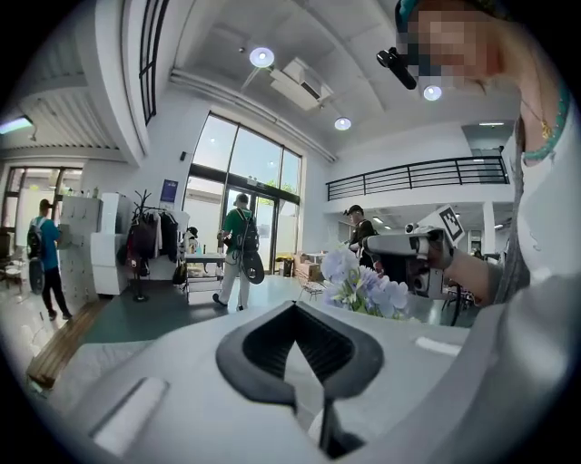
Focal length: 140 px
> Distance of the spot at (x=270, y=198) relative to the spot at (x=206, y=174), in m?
1.88 metres.
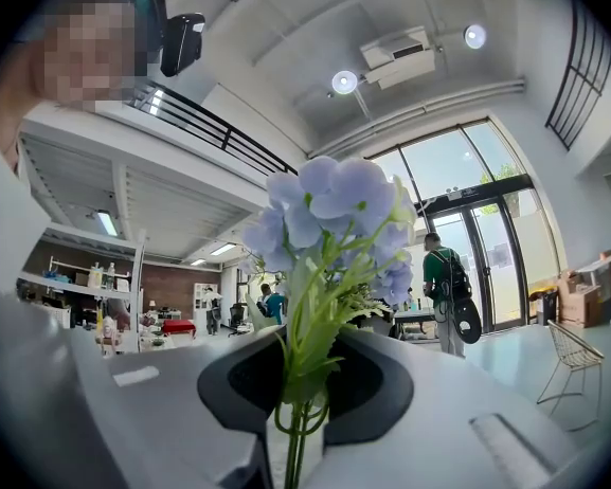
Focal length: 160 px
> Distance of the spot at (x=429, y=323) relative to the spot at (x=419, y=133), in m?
4.05 metres.
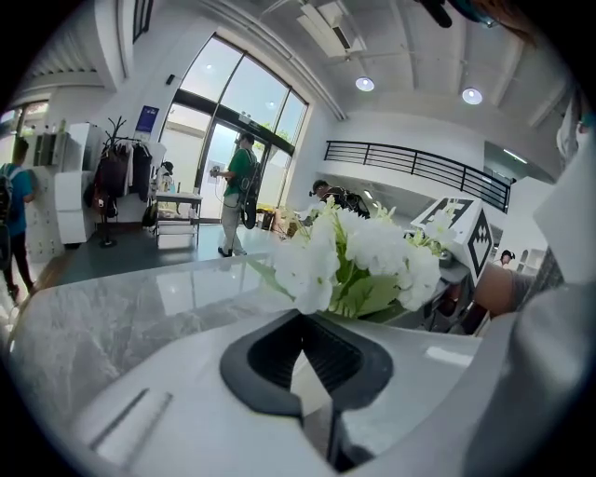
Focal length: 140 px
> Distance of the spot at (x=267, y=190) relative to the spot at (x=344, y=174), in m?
2.50 metres.
